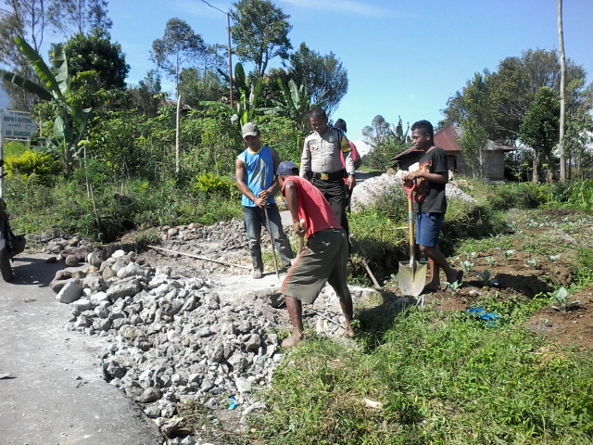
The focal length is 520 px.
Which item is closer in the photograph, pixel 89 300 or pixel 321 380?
pixel 321 380

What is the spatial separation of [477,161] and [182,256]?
21.5 metres

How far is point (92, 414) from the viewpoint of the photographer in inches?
138

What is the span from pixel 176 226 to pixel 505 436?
22.6 feet

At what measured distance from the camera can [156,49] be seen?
40469mm

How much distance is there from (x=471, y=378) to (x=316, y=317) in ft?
5.87

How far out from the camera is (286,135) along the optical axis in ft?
50.2

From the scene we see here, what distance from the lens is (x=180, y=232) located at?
28.3 feet

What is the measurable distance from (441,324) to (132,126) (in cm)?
1031

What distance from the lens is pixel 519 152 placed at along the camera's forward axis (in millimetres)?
33219

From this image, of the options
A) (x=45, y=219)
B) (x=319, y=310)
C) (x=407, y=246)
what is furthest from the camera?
(x=45, y=219)

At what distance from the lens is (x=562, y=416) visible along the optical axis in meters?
3.29

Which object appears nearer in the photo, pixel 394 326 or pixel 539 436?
pixel 539 436

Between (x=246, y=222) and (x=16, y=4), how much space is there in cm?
3443

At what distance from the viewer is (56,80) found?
41.2 feet

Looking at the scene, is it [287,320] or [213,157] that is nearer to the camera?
[287,320]

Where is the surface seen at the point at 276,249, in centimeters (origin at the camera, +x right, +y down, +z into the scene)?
(-25, 35, 657)

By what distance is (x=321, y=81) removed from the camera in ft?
124

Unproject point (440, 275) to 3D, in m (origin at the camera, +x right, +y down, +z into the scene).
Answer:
(1.87, 0.69, 6.71)

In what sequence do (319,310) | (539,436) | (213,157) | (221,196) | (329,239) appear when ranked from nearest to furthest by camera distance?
1. (539,436)
2. (329,239)
3. (319,310)
4. (221,196)
5. (213,157)

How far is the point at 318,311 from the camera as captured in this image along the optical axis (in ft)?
17.5

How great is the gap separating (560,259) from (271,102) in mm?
17836

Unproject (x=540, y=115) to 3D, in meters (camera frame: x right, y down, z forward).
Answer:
(11.92, -5.22, 25.23)
